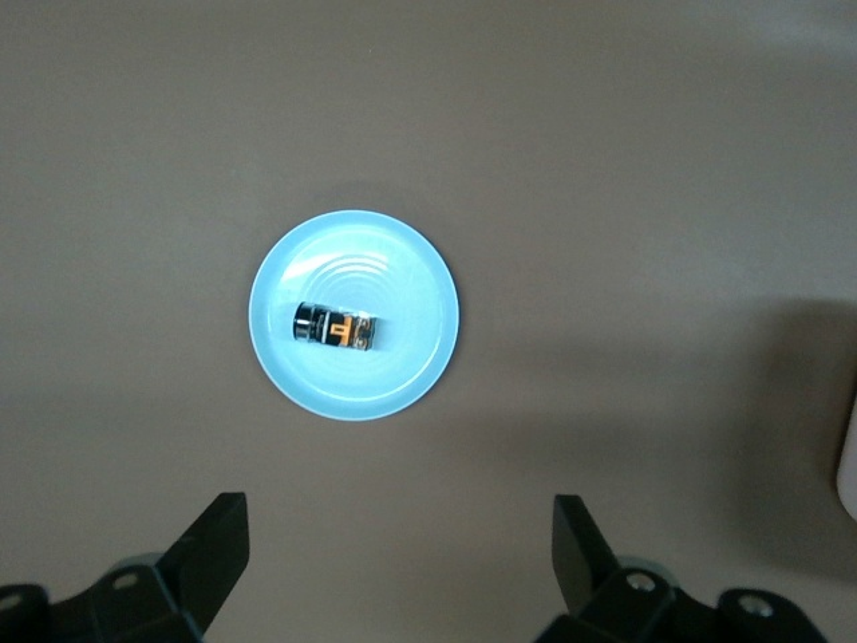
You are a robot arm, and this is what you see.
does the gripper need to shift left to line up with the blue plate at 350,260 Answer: Yes
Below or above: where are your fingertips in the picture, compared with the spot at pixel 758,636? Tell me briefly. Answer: In the picture, the fingertips are above the spot at pixel 758,636.
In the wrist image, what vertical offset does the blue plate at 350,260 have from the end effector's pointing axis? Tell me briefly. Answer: About 95 mm up.
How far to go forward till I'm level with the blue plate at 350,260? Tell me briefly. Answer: Still 312 mm.
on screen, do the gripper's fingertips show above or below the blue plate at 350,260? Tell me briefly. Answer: The gripper's fingertips appear below the blue plate at 350,260 in the shot.
